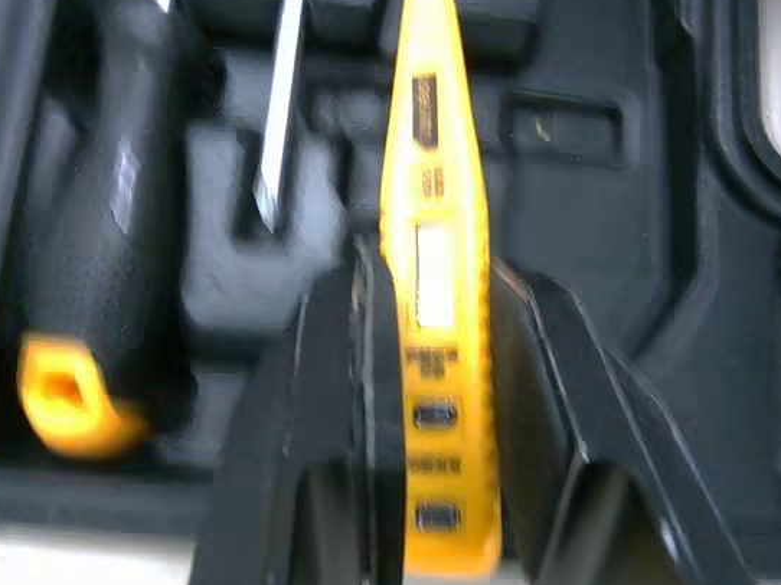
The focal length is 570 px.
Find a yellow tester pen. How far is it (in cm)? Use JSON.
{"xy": [434, 201], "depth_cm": 9.0}
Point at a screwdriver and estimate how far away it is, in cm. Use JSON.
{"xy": [101, 307], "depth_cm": 8.6}
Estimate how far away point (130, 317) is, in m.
0.088
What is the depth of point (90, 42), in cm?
10.5
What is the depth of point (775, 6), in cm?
13.3
